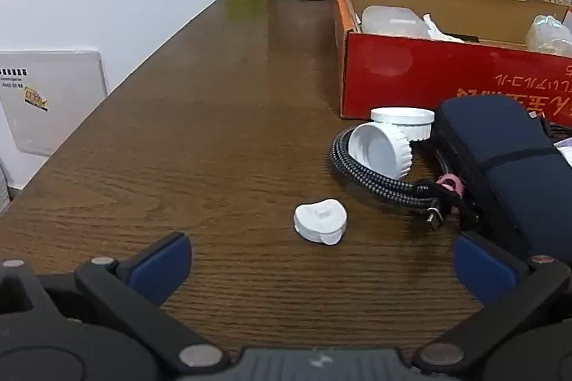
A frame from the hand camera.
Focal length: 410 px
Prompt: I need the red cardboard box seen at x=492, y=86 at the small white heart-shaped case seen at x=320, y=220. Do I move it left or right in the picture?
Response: left

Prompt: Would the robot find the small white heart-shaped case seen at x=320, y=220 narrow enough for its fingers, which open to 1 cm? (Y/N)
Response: N

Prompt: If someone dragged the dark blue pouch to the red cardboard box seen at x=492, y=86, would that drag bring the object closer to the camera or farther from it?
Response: farther

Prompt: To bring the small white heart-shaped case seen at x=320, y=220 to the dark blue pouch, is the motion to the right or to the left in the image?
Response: right

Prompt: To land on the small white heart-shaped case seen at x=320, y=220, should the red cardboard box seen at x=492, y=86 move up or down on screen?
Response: down

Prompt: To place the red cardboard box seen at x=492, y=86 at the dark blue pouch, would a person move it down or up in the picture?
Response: down

